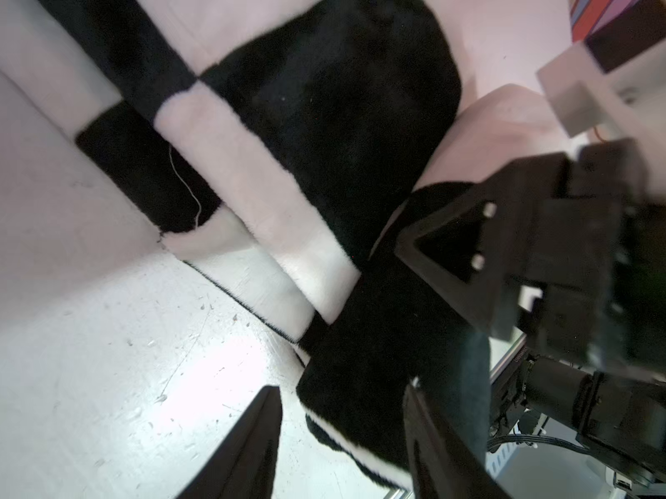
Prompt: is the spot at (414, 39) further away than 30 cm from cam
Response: Nope.

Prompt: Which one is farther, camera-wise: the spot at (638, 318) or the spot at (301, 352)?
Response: The spot at (301, 352).

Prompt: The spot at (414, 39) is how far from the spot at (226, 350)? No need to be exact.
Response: 24 cm.

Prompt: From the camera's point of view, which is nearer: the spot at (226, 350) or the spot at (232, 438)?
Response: The spot at (232, 438).

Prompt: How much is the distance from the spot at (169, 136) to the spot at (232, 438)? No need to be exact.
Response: 13 cm.

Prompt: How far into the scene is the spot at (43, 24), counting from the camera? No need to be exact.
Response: 12 cm.

